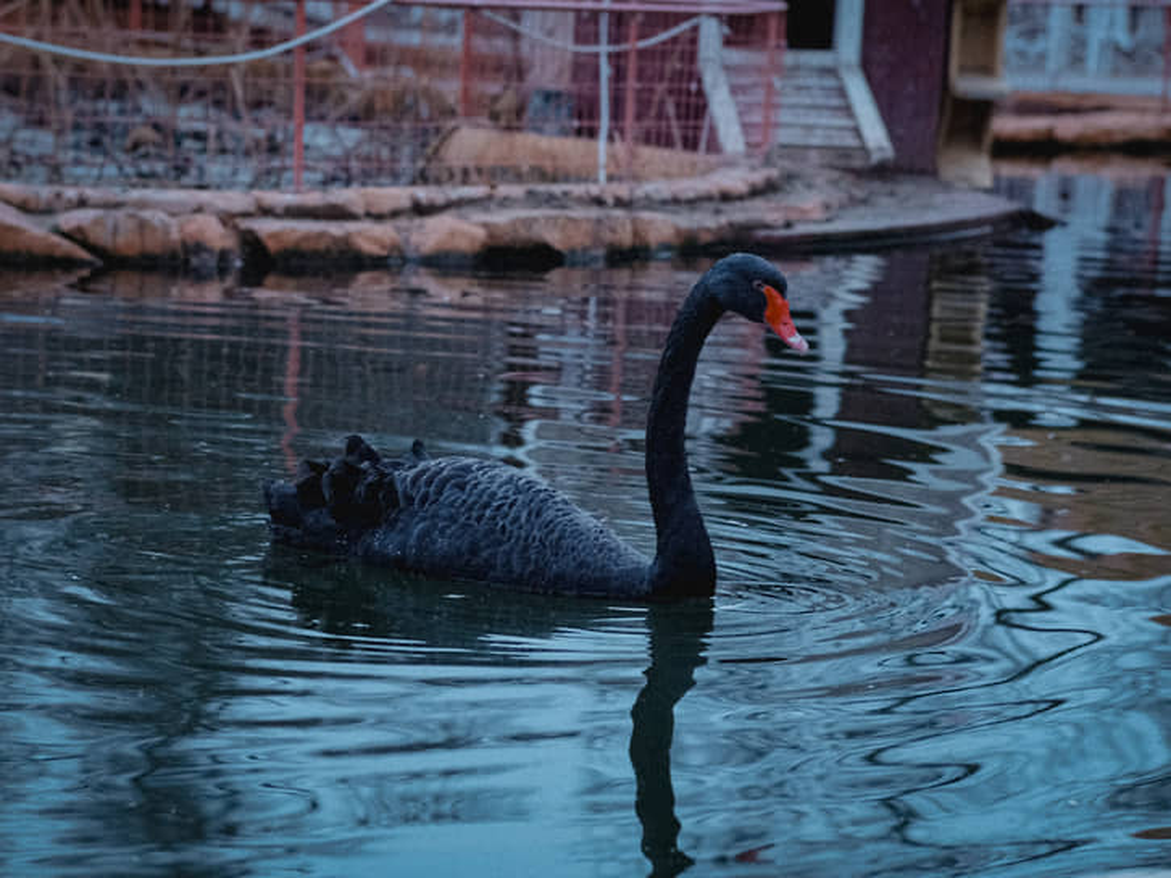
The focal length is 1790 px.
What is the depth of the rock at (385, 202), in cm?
1118.0
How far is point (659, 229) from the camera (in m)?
12.05
